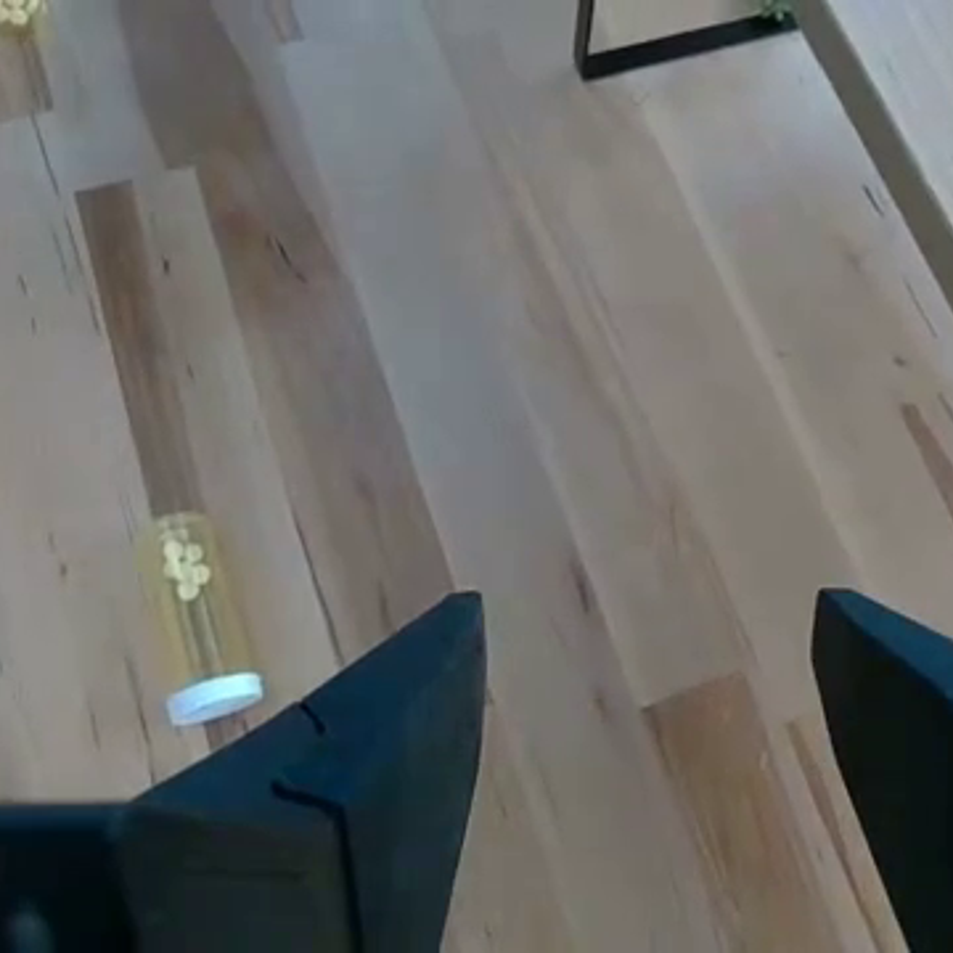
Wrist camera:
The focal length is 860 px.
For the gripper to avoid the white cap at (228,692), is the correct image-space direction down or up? Up.
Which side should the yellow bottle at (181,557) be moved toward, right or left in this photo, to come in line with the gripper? Right.
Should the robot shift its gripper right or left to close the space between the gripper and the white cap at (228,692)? Left.
